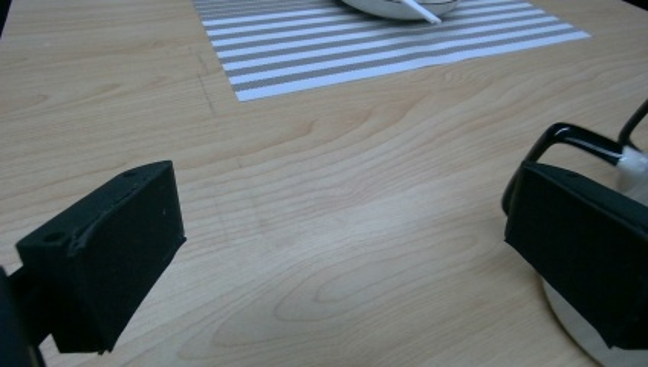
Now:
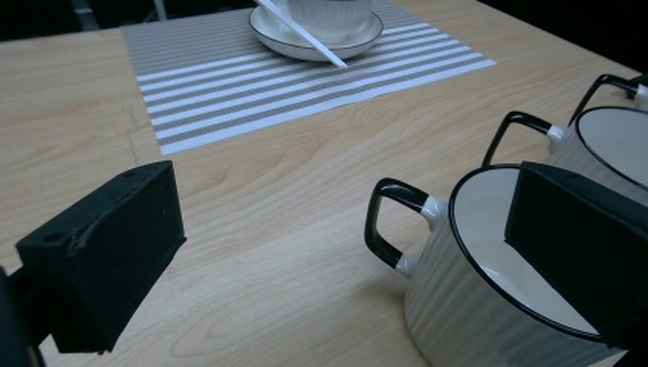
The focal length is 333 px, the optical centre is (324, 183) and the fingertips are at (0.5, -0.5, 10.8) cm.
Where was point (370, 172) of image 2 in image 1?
[472, 136]
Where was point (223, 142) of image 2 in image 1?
[304, 93]
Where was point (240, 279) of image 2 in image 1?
[344, 239]
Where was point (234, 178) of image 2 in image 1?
[321, 130]
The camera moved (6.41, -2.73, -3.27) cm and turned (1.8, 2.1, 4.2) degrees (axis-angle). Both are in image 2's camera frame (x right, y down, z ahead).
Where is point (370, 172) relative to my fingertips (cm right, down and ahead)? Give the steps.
Match in image 1: (472, 136)
Lens distortion: small
Corrected for the turn = (472, 136) rotated by (-1.8, -2.1, -4.2) degrees = (454, 137)
Shift in x = 454 - 370 = 84 px
Pixels from centre = 454 - 324 = 130 px
Depth = (focal length * move right - pixels from centre * move ahead) / shift = (333 * 6.41 - 130 * (-3.27)) / 84 = (2134.53 - (-425.1)) / 84 = 2559.63 / 84 = 30.5 cm
Right of the camera = (x - centre x) * depth / focal length = (370 - 324) * 30.5 / 333 = 4.2 cm
Down from the camera = (y - centre y) * depth / focal length = (172 - 183) * 30.5 / 333 = -1.0 cm
From the fingertips = (right, down, depth) - fingertips = (4.2, -1.0, 30.5) - (0.5, -0.5, 10.8) = (3.7, -0.5, 19.7) cm
Between the fingers? no
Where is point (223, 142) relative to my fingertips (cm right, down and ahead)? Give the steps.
Match in image 1: (304, 93)
Lens distortion: small
Corrected for the turn = (304, 93) rotated by (-1.8, -2.1, -4.2) degrees = (286, 106)
Shift in x = 286 - 223 = 63 px
Pixels from centre = 286 - 324 = -38 px
Depth = (focal length * move right - pixels from centre * move ahead) / shift = (333 * 6.41 - (-38) * (-3.27)) / 63 = (2134.53 - 124.26) / 63 = 2010.27 / 63 = 31.9 cm
Right of the camera = (x - centre x) * depth / focal length = (223 - 324) * 31.9 / 333 = -9.7 cm
Down from the camera = (y - centre y) * depth / focal length = (142 - 183) * 31.9 / 333 = -3.9 cm
From the fingertips = (right, down, depth) - fingertips = (-9.7, -3.9, 31.9) - (0.5, -0.5, 10.8) = (-10.2, -3.4, 21.1) cm
Between the fingers? no
